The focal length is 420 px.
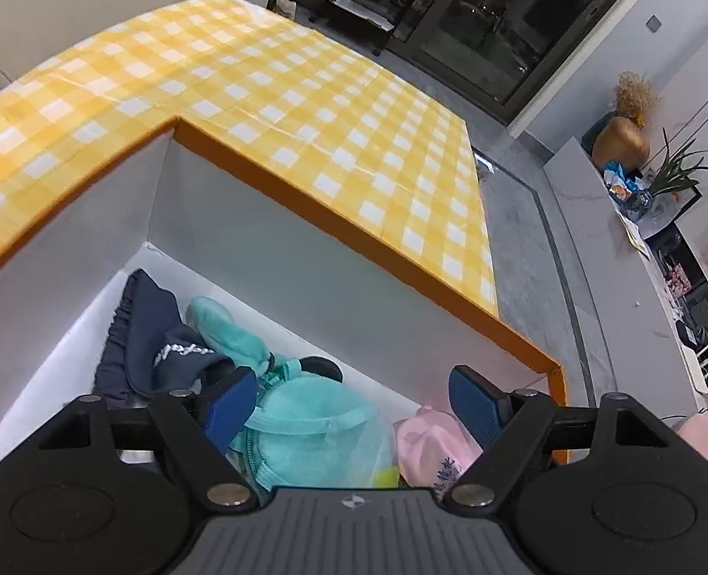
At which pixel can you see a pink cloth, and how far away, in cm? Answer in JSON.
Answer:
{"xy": [428, 448], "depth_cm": 22.1}

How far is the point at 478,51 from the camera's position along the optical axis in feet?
7.234

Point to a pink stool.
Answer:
(707, 437)

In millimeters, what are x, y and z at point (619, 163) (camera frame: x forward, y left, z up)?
(1805, -1407, 643)

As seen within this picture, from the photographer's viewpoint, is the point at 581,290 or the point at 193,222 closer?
the point at 193,222

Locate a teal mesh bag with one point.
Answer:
[316,432]

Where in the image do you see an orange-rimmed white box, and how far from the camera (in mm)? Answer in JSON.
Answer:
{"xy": [327, 214], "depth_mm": 220}

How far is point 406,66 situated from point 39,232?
243.5cm

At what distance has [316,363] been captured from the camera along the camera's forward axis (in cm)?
26.2

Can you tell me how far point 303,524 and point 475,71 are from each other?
2.770m

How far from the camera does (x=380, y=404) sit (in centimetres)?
29.9

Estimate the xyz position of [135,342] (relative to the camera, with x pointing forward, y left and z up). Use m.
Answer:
(0.213, 0.125, -0.032)

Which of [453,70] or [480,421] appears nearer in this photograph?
[480,421]

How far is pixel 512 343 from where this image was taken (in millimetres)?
247

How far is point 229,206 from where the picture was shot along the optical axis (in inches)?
9.15

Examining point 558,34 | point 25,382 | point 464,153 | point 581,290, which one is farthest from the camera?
point 558,34

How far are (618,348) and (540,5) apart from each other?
1.984 metres

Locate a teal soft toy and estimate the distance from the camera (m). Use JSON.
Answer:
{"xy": [233, 337], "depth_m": 0.228}

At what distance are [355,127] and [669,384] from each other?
4.354 ft

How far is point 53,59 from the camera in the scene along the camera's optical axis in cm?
33.1

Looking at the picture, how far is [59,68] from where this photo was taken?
1.043 ft

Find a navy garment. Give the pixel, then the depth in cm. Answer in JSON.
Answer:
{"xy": [149, 343], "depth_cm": 22.0}

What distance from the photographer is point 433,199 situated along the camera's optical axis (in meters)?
0.518
